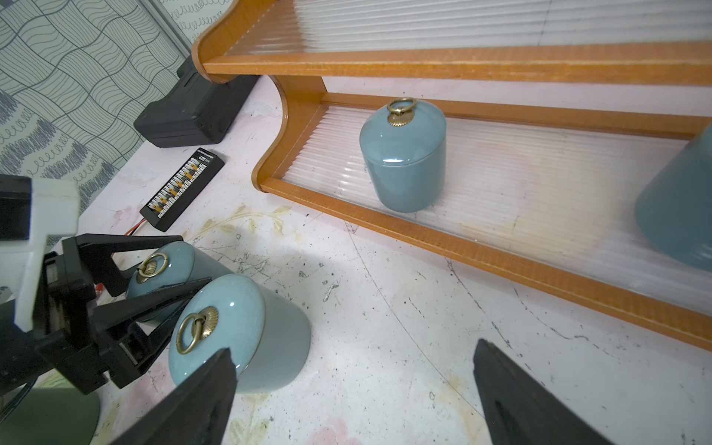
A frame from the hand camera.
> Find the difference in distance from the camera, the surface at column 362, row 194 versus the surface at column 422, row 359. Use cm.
10.3
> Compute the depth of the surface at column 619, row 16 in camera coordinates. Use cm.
11.8
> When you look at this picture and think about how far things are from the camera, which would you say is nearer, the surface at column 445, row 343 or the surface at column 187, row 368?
surface at column 187, row 368
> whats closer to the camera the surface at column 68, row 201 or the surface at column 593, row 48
surface at column 593, row 48
